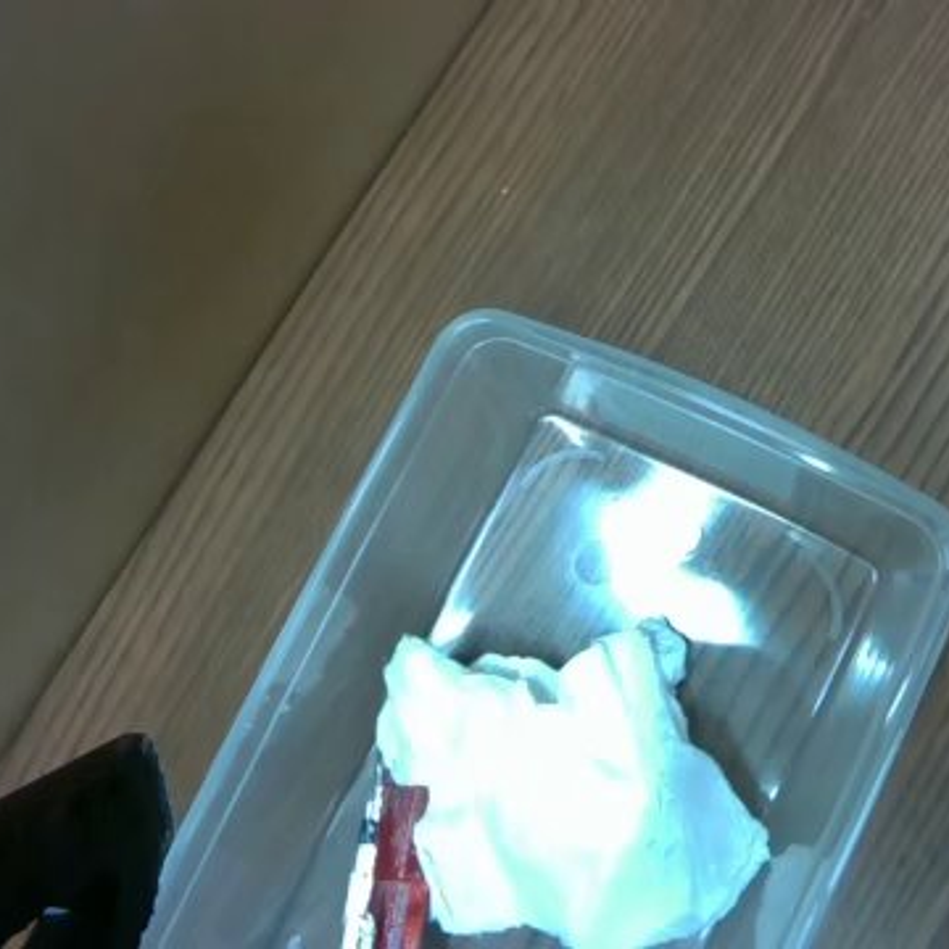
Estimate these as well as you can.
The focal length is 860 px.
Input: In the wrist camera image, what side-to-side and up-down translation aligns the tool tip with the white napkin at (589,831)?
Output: right: 0.5 cm and down: 17.9 cm
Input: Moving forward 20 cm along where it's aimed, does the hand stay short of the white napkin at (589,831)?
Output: nope
